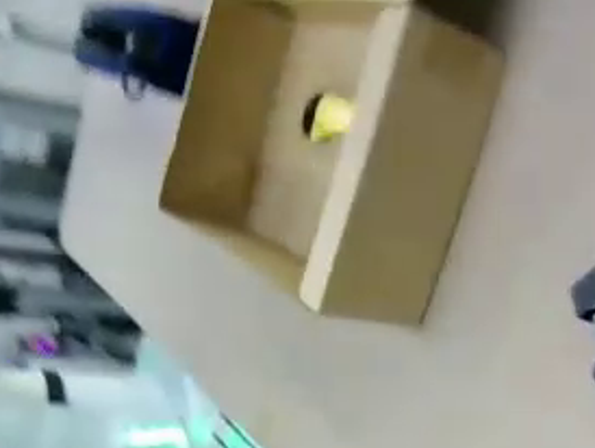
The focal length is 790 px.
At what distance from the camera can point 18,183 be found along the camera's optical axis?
7.639ft

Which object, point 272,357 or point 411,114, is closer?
point 411,114

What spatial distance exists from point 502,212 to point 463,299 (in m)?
0.059

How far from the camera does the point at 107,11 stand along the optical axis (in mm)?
766

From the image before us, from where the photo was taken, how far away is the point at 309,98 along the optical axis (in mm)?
617

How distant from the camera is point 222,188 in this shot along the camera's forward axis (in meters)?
0.668

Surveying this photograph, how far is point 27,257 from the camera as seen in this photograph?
2468mm

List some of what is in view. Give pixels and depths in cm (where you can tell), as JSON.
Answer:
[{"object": "knife", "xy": [326, 114]}, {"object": "box", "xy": [402, 146], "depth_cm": 45.2}]

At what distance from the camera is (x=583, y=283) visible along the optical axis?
0.379m

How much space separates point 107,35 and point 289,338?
0.375 metres

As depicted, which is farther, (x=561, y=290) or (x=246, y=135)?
(x=246, y=135)

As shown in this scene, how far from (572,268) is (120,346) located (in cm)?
237.5

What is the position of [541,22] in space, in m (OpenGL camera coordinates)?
(0.149, 0.124, -0.457)

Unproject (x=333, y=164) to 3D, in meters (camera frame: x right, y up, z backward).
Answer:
(0.028, 0.046, -0.605)

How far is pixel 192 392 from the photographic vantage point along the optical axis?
3.193ft

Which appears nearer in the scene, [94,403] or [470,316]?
[470,316]

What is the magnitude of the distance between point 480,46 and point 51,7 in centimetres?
400.8

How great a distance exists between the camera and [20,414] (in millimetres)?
844
